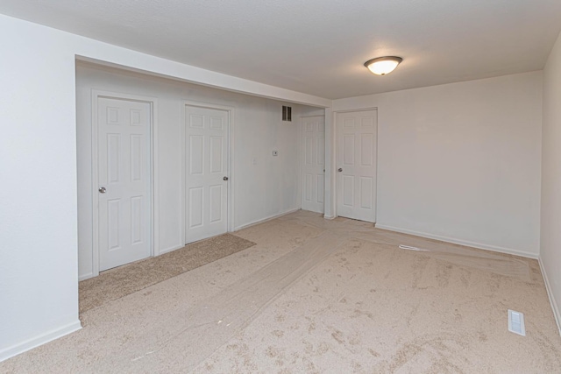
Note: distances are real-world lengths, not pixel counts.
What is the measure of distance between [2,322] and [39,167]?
1.04 m

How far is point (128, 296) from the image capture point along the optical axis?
2.69m

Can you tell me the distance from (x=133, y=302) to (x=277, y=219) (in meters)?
3.21

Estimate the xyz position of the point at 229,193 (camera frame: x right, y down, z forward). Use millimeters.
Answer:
(-813, 97, 4680)

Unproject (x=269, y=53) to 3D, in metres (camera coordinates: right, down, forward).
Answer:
(-0.10, -1.21, 2.68)

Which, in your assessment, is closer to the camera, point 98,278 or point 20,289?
point 20,289

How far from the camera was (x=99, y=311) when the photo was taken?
2.45 metres

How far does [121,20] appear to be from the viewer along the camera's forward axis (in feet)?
6.47

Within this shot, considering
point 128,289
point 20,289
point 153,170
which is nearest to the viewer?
point 20,289

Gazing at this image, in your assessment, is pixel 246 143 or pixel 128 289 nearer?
pixel 128 289

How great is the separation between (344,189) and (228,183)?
224 centimetres

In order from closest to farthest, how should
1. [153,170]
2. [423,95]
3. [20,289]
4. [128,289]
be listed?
1. [20,289]
2. [128,289]
3. [153,170]
4. [423,95]

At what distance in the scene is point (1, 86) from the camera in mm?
1856

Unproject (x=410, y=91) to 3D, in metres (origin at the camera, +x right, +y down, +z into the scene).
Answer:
(1.96, -1.44, 4.44)

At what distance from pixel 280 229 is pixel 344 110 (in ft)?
7.92

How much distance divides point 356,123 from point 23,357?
5.06m

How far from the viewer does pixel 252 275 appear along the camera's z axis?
3145mm

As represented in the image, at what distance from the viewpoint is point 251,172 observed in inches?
198

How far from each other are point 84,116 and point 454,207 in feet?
15.3

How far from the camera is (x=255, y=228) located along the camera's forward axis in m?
4.95

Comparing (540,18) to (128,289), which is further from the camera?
(128,289)

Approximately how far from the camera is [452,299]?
104 inches

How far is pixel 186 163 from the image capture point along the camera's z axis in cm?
404
